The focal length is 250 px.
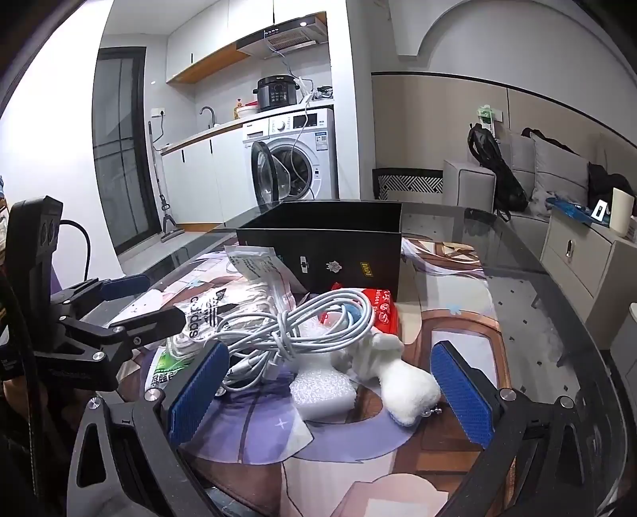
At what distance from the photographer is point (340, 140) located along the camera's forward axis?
4.019 feet

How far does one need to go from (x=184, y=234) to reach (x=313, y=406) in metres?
2.44

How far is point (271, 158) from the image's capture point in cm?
105.7

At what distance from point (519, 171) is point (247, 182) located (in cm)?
187.1

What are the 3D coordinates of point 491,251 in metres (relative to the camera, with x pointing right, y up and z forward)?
(0.268, 0.040, 0.344)

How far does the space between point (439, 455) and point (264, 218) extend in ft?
1.04

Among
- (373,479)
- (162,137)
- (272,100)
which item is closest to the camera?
(373,479)

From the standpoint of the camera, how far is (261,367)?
14.8 centimetres

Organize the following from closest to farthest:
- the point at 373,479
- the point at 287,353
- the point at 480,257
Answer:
1. the point at 373,479
2. the point at 287,353
3. the point at 480,257

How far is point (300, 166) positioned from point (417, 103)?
100.1 cm

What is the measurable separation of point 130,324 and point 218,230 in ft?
1.55

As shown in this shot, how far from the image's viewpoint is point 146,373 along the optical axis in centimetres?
16.5

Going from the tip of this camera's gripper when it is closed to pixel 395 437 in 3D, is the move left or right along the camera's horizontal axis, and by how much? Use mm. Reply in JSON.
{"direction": "right", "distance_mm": 38}

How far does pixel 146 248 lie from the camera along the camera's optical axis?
1.85m

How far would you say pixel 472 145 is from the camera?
94.2 centimetres

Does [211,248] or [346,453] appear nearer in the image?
[346,453]

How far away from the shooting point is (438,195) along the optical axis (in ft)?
5.40

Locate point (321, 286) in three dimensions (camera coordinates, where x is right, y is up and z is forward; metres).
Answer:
(-0.010, -0.011, 0.255)

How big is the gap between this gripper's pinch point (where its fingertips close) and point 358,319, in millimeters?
32

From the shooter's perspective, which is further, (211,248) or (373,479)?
(211,248)

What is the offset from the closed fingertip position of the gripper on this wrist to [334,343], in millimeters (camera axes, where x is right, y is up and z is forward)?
(1, -5, 16)

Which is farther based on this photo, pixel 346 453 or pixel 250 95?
pixel 250 95

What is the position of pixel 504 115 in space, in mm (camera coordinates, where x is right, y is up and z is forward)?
(1256, 1156, 1133)

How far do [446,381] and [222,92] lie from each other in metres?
2.74

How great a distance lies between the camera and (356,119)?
3.745ft

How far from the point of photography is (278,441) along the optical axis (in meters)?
0.12

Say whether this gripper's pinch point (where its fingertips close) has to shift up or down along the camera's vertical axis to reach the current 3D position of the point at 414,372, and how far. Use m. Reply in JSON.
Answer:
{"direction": "down", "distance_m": 0.025}
